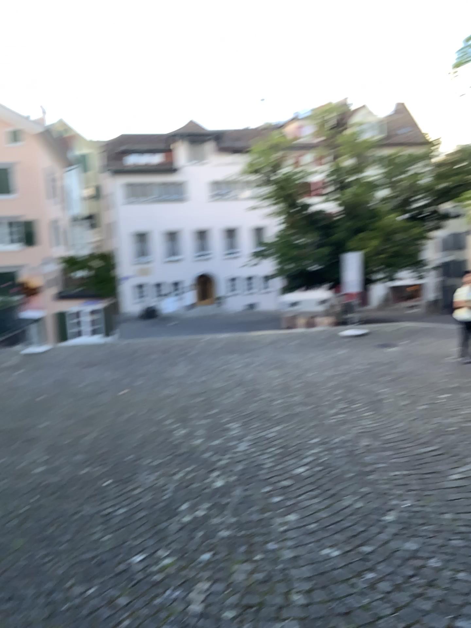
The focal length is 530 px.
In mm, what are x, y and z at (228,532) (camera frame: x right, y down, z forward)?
(-34, 1227, 2863)

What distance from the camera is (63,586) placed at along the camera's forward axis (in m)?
2.45

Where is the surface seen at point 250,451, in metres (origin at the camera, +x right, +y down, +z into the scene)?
(0.13, 1.19, 4.35)

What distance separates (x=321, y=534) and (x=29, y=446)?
3186 mm

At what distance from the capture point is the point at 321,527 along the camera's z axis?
286 cm

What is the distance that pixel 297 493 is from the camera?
3.37 m

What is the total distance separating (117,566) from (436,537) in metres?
1.61

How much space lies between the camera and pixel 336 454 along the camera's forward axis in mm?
4129

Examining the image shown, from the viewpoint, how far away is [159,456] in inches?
171

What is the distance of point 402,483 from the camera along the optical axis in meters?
3.43

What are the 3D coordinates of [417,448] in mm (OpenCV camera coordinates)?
(1431, 1111, 4117)

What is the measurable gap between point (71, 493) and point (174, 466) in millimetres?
794

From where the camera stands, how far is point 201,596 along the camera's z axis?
2273 millimetres

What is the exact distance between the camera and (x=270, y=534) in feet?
9.20

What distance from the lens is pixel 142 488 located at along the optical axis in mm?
3648
